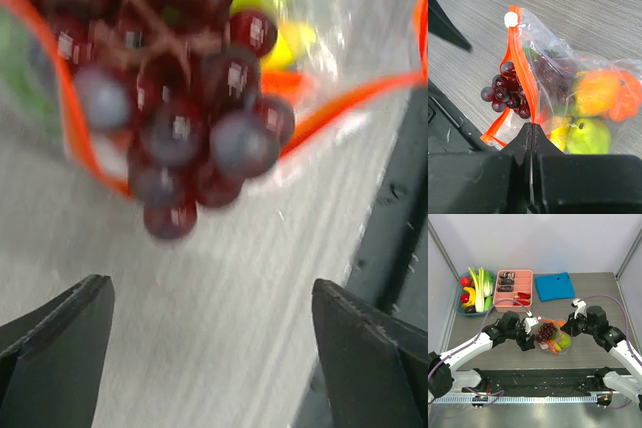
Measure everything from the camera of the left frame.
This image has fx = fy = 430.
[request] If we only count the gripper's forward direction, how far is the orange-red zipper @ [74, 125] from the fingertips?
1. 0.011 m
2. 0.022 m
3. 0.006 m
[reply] 2. 0.022 m
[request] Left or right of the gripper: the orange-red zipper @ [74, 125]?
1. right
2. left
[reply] 2. left
